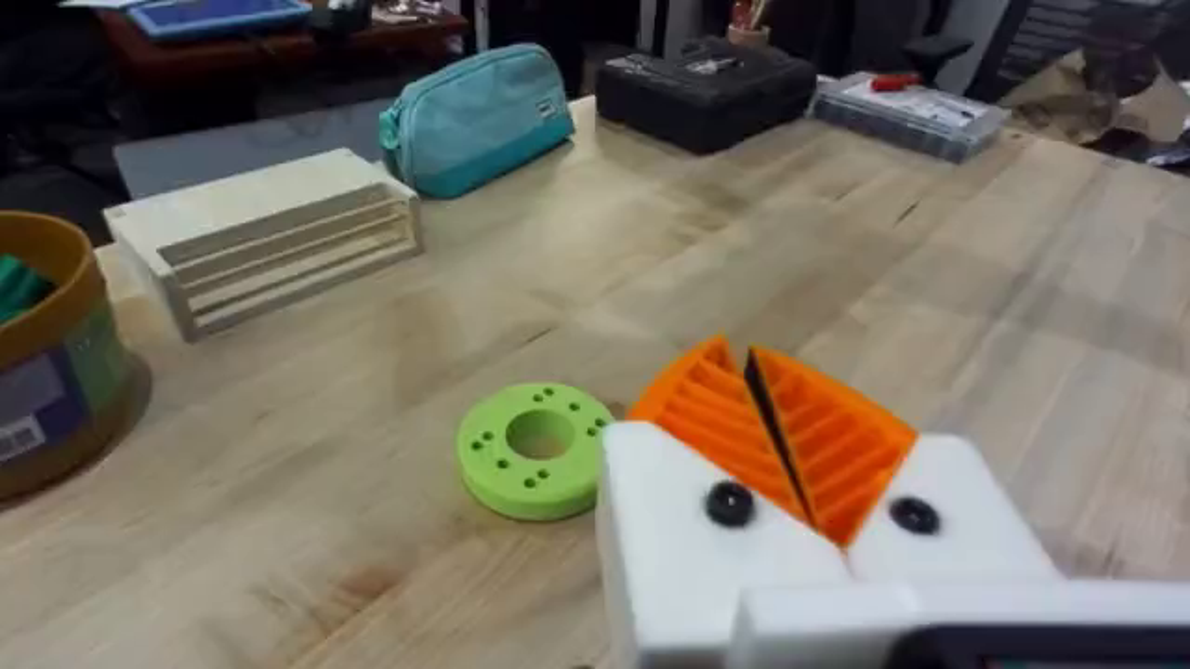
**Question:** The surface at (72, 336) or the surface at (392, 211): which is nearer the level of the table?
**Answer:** The surface at (392, 211) is lower.

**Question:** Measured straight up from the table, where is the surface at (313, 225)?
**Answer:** It's 3.7 centimetres up.

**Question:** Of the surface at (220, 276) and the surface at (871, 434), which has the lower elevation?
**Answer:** It's the surface at (220, 276).

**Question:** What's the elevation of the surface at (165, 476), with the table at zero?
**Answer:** Its height is 0.0 centimetres.

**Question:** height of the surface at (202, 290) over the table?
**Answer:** Its height is 2.0 centimetres.

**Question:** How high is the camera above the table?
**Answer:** It's 28.7 centimetres up.

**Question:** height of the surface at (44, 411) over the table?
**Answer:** Its height is 4.9 centimetres.

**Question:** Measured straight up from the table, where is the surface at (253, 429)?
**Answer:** It's 0.0 centimetres up.

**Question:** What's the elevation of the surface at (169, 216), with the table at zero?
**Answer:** It's 5.2 centimetres up.

